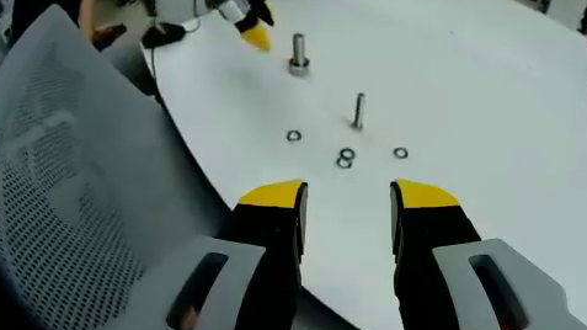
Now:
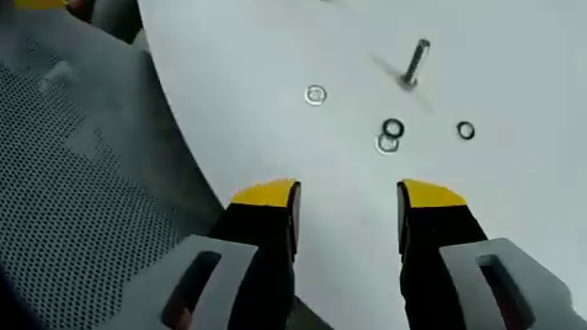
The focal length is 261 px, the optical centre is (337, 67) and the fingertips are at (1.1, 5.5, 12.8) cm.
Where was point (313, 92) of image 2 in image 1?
[291, 135]
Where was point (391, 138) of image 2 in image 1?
[347, 160]
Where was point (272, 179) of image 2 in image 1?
[279, 181]
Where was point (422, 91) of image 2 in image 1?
[367, 131]
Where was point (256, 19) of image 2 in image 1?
[249, 89]
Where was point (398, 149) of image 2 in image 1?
[351, 167]
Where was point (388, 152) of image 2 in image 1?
[345, 168]
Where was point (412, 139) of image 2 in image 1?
[361, 161]
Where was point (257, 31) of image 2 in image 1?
[250, 97]
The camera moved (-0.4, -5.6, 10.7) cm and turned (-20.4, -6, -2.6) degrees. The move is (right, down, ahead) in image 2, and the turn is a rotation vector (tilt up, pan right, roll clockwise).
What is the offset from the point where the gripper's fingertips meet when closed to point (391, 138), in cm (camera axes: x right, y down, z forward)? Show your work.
Same point in image 1: (347, 160)
Lens distortion: small
With the camera's turn undone = (347, 160) rotated by (20.4, 6, 2.6) degrees = (371, 65)
Parallax in y = 65 − 138 = -73 px
Pixels from centre = 65 − 67 = -2 px
Depth = (focal length × move down − pixels from centre × move ahead) ÷ parallax = (261 × (-5.6) − (-2) × 10.7) ÷ (-73) = (-1461.6 − (-21.4)) ÷ (-73) = -1440.2 ÷ (-73) = 19.7 cm
Right of the camera ≈ 4.3 cm
Down from the camera ≈ 5.6 cm
From the fingertips = (right, down, depth) − fingertips = (4.3, 5.6, 19.7) − (1.1, 5.5, 12.8) = (3.2, 0.1, 6.9) cm
Between the fingers? no
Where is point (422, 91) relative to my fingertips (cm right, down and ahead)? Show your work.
Same point in image 1: (367, 131)
Lens distortion: small
With the camera's turn undone = (367, 131) rotated by (20.4, 6, 2.6) degrees = (394, 39)
Parallax in y = 39 − 91 = -52 px
Pixels from centre = 39 − 67 = -28 px
Depth = (focal length × move down − pixels from centre × move ahead) ÷ parallax = (261 × (-5.6) − (-28) × 10.7) ÷ (-52) = (-1461.6 − (-299.6)) ÷ (-52) = -1162 ÷ (-52) = 22.3 cm
Right of the camera ≈ 7.6 cm
Down from the camera ≈ 2.2 cm
From the fingertips = (right, down, depth) − fingertips = (7.6, 2.2, 22.3) − (1.1, 5.5, 12.8) = (6.5, -3.3, 9.5) cm
Between the fingers? no
